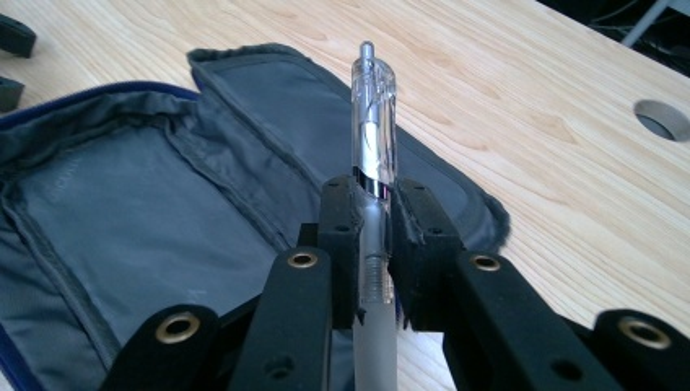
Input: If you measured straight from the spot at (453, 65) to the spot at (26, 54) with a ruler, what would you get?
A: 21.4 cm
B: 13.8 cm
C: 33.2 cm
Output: C
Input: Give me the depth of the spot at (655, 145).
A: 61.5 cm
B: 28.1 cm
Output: B
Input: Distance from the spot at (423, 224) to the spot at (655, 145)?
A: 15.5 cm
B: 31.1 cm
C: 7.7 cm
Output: B
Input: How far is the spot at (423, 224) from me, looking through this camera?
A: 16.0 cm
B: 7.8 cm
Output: B
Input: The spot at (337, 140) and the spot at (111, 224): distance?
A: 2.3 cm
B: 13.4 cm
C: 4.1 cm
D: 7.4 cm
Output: B
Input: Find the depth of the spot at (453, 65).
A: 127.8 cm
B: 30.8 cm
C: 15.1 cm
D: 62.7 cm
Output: B
